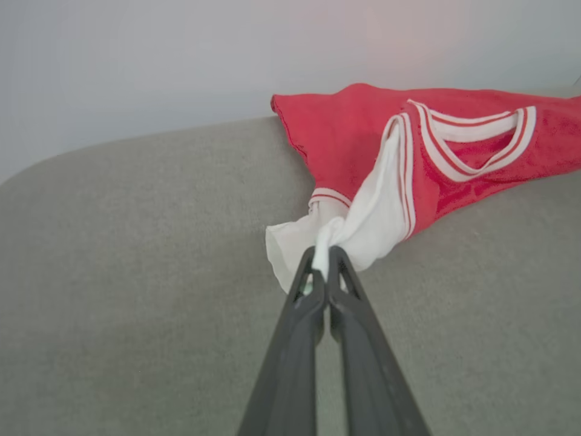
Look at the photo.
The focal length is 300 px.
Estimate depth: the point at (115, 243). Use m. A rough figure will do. 0.29 metres
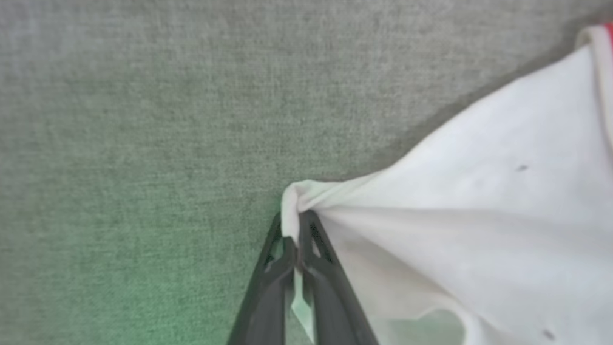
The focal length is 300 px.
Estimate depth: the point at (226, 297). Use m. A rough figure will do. 0.11 metres
